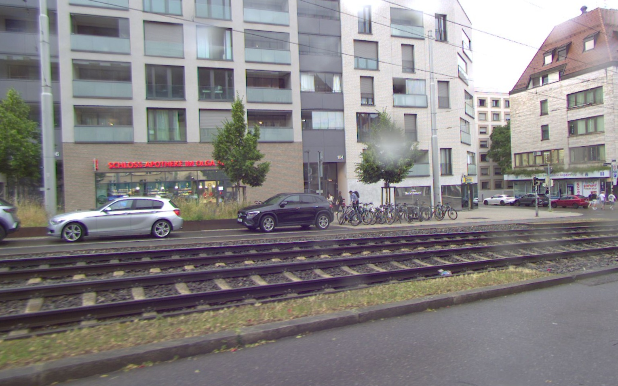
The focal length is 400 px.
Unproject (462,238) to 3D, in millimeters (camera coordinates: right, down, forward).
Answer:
(4837, 1368, 12465)

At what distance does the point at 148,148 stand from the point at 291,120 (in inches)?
407

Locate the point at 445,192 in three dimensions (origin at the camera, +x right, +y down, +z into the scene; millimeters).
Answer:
(24169, -134, 70004)

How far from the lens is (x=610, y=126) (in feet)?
141

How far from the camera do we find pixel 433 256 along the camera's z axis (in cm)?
936

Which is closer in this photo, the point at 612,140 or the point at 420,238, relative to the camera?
the point at 420,238

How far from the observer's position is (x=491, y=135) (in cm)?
7740

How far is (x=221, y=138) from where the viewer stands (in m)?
21.4

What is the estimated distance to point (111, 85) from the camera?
2643cm

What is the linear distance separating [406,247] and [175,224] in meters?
8.69

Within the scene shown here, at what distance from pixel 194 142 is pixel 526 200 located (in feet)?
131

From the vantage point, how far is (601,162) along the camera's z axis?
136 ft

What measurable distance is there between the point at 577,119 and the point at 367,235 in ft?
153

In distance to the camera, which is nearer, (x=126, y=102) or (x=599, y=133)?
(x=126, y=102)

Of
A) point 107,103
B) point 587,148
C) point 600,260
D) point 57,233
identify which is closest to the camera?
point 600,260

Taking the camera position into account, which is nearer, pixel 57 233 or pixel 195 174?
pixel 57 233

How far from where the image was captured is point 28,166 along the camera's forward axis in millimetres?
18594

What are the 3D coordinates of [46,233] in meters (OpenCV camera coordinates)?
(-9.64, 1.43, 14.88)

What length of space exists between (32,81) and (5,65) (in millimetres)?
3228

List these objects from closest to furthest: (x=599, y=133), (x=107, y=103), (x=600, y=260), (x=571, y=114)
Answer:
(x=600, y=260) → (x=107, y=103) → (x=599, y=133) → (x=571, y=114)

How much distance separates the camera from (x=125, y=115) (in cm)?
3189

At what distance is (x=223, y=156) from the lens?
2170 cm

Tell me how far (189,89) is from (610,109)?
44.1 m
